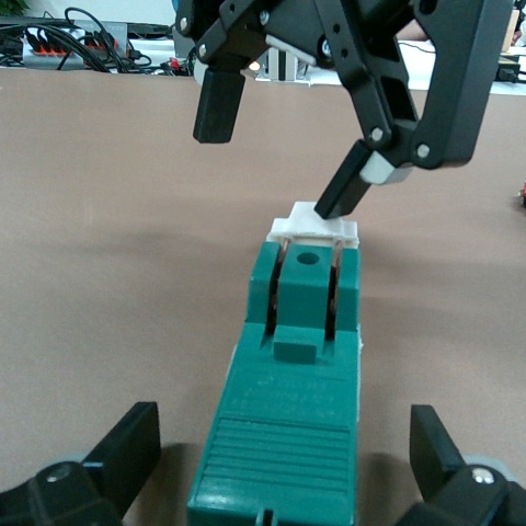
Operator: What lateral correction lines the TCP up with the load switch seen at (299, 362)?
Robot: Right 0.006 m
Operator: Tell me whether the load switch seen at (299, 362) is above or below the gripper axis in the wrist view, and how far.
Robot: Up 0.032 m
